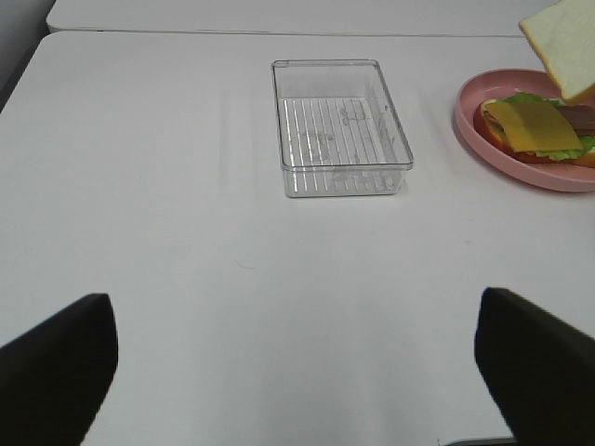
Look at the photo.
The white bread slice at [561, 32]: offset from the fingertips, in the hand frame? Use a full sentence. Answer: Relative to the gripper's fingertips, the white bread slice at [561, 32] is positioned 25.7 cm right, 6.8 cm up and 36.2 cm forward.
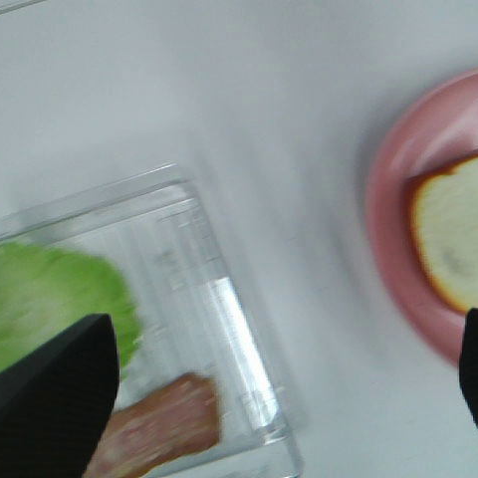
The bacon: offset from the fingertips, in the hand frame? Use a full sentence. Answer: Relative to the gripper's fingertips, the bacon is positioned 7.2 cm left, 16.8 cm down and 15.4 cm forward.
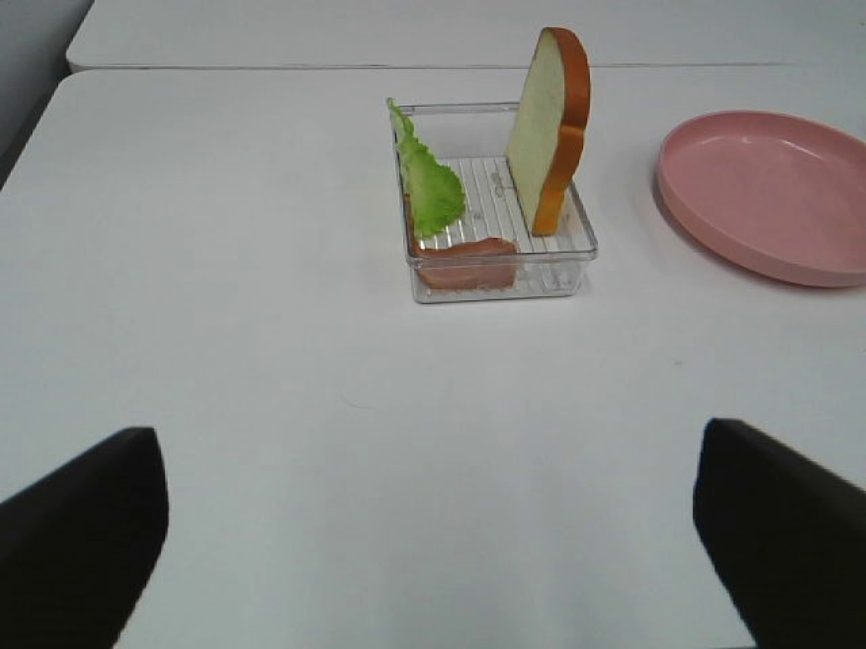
The white bread slice: offset from the fingertips, in the hand frame? Use a full sentence. Answer: Relative to the gripper's fingertips, the white bread slice is positioned 9.0 cm right, 0.3 cm up and 39.4 cm forward.
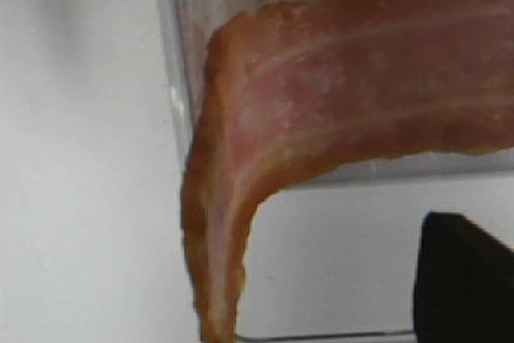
The bacon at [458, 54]: offset from the fingertips, in the hand frame? Use a full sentence. Answer: Relative to the gripper's fingertips, the bacon is positioned 5.7 cm right, 2.0 cm up and 5.0 cm forward.
